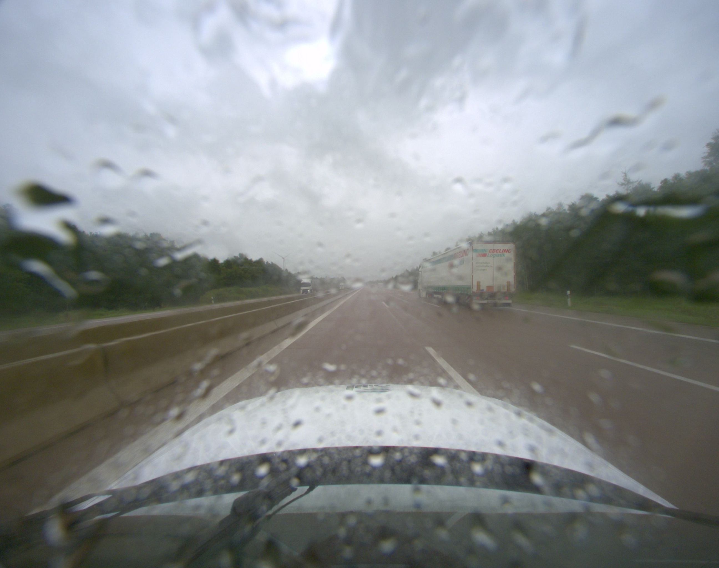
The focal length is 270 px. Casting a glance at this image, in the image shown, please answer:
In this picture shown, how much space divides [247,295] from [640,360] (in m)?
62.1

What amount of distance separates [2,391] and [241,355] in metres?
3.68

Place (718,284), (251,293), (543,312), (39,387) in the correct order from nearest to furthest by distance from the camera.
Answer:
1. (39,387)
2. (543,312)
3. (718,284)
4. (251,293)

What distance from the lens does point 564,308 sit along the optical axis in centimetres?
1628

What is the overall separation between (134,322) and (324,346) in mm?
4563

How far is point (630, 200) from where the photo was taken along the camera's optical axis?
89.4 ft

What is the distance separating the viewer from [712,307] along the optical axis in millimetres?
15106

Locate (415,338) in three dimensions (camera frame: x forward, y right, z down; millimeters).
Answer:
(7706, 1445, 1576)

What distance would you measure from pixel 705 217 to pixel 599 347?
25801 millimetres

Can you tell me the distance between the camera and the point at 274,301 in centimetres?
1617

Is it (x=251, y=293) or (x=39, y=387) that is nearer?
(x=39, y=387)

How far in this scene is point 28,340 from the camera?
14.6 ft

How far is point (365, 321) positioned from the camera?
37.8 ft

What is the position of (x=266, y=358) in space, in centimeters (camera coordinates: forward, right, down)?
(570, -209, 158)

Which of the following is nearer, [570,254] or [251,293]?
[570,254]

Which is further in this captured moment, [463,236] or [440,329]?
[463,236]

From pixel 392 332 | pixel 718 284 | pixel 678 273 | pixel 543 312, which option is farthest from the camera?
pixel 678 273

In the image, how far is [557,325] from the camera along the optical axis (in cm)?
940

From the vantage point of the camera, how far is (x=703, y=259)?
21821 millimetres

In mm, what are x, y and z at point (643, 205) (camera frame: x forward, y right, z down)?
(26891, 27934, -7559)

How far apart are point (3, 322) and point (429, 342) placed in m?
16.9

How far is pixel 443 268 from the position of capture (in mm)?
21243

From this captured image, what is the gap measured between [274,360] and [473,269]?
12330 millimetres
